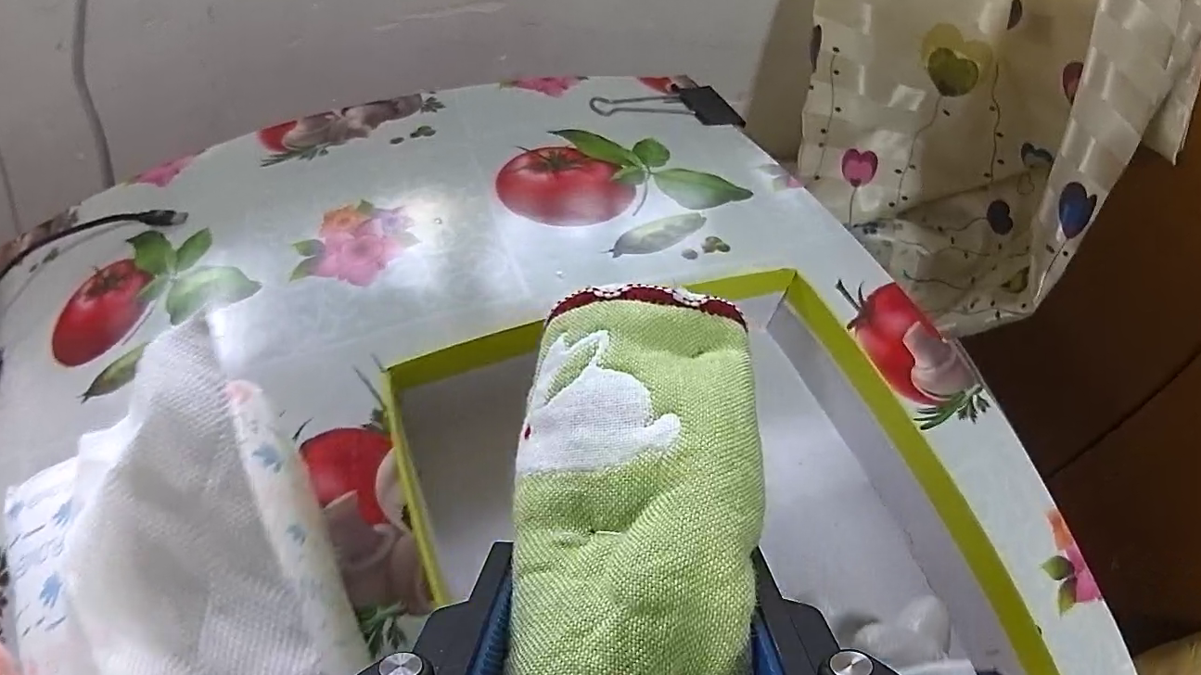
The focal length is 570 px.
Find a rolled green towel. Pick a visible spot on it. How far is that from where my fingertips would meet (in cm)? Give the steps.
Where the fingertips would meet: pixel (620, 558), depth ≈ 13.1 cm
Rolled green towel: pixel (638, 522), depth ≈ 9.8 cm
Ahead = object depth − fingertip depth = 9.8 − 13.1 = -3.3 cm
Right of the fingertips ≈ 0.3 cm
Down from the fingertips ≈ -1.5 cm
Straight-line distance = √(ahead² + right² + down²) = √((-3.3)² + 0.3² + (-1.5)²) = 3.6 cm
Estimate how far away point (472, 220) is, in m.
0.239
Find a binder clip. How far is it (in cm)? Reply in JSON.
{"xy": [679, 105], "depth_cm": 32.5}
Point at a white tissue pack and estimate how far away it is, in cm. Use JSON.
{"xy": [189, 522], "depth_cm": 8.1}
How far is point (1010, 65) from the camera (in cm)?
38.5
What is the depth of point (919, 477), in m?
0.171
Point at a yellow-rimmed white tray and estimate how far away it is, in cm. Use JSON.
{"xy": [903, 418], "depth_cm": 17.2}
